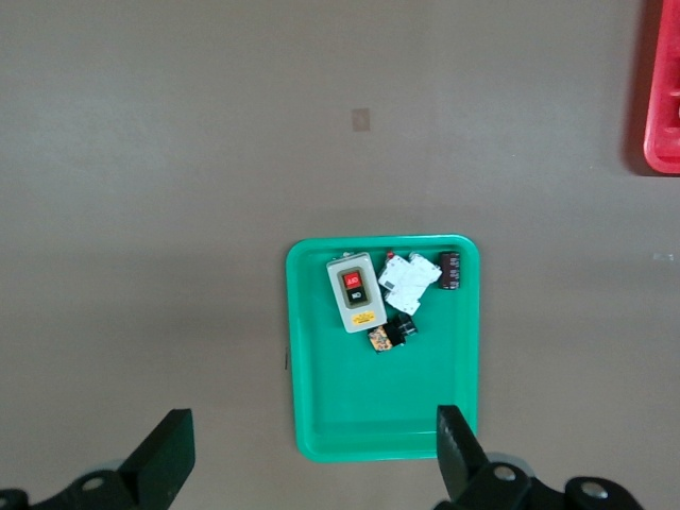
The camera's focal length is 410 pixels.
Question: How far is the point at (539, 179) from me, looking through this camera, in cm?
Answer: about 56.7 centimeters

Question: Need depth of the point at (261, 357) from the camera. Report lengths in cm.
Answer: about 60.7 centimeters

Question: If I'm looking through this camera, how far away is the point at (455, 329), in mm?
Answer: about 600 millimeters

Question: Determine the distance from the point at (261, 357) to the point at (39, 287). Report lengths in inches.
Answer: about 13.1 inches

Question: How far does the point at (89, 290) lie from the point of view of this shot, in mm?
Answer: about 588 millimeters

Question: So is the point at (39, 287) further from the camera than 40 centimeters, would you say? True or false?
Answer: true

